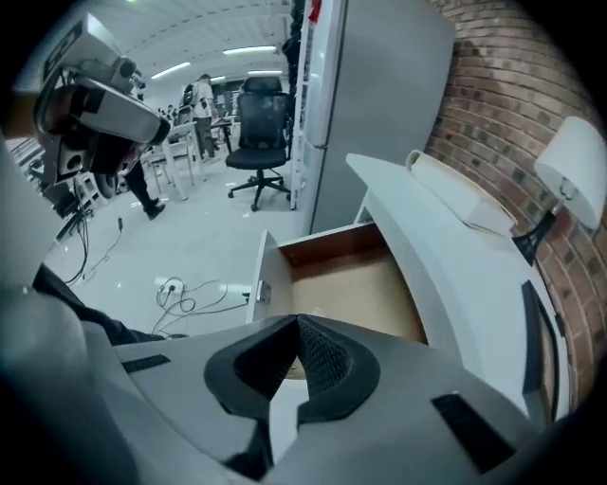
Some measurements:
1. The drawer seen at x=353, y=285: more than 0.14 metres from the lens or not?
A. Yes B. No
A. Yes
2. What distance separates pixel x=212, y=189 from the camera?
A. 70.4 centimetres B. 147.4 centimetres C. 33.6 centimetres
B. 147.4 centimetres
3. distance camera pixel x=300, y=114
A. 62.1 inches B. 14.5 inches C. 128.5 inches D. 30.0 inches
D. 30.0 inches
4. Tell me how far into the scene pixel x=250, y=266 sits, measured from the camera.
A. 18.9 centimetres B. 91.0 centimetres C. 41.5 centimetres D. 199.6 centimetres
B. 91.0 centimetres
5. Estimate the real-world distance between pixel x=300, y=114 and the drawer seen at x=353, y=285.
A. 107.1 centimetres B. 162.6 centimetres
A. 107.1 centimetres
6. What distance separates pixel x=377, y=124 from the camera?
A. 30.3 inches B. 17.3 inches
B. 17.3 inches
